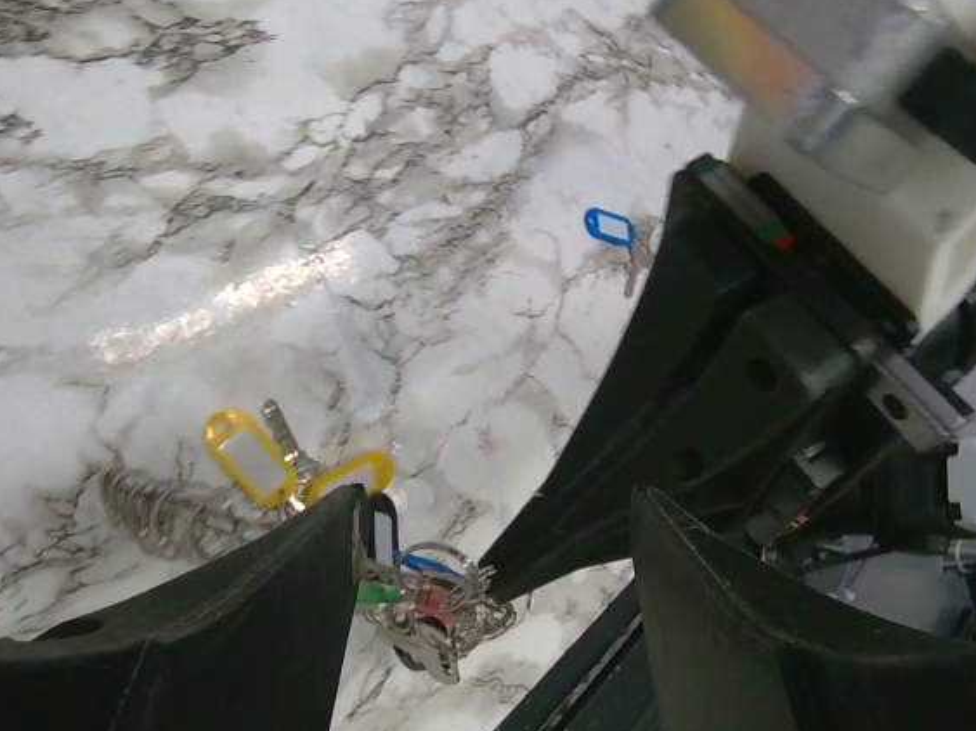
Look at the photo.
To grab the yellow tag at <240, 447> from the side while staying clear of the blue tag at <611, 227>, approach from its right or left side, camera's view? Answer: left
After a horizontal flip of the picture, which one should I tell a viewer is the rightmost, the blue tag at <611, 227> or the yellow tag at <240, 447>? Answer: the yellow tag
